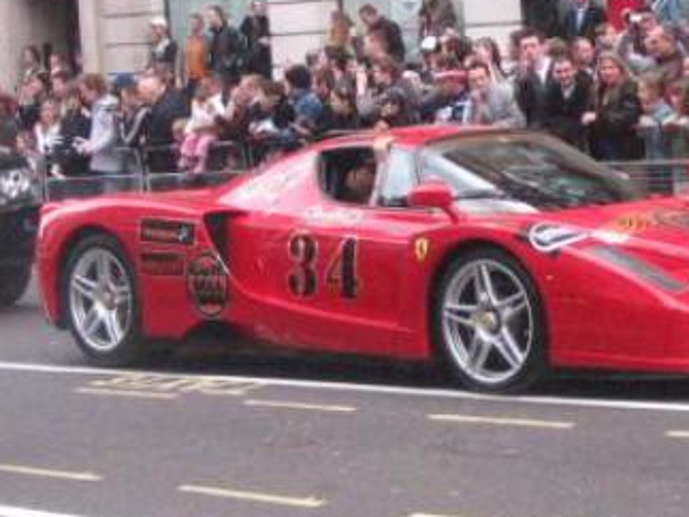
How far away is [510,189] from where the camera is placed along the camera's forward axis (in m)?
11.0

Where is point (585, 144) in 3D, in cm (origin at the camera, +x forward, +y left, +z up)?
(1619, -178, 85)

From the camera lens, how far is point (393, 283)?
11.0 meters

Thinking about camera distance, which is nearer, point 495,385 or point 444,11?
point 495,385

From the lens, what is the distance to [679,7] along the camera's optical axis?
870 inches

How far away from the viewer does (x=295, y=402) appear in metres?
10.8

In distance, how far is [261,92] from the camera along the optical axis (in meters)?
18.6

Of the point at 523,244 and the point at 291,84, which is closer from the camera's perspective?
the point at 523,244

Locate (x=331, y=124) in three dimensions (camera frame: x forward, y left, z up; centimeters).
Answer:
(1835, 11, 111)

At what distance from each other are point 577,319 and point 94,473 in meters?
2.39

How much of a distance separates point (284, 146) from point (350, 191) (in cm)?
681

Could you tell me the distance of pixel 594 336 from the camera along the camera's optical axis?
33.3 ft

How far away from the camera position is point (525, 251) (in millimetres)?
10361

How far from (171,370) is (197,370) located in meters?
0.17

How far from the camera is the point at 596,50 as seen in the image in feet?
59.6

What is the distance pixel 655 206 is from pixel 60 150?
11.5m

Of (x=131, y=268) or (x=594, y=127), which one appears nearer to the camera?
(x=131, y=268)

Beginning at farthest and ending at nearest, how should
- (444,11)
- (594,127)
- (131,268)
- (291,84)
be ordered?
(444,11) > (291,84) > (594,127) > (131,268)

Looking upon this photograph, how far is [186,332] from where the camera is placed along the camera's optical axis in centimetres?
1210

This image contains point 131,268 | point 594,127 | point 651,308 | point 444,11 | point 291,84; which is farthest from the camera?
point 444,11

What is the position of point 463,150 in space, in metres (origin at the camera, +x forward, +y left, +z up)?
(11.44, -0.62, 0.56)

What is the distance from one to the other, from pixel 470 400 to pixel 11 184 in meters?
6.54

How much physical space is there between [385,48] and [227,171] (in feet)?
5.97
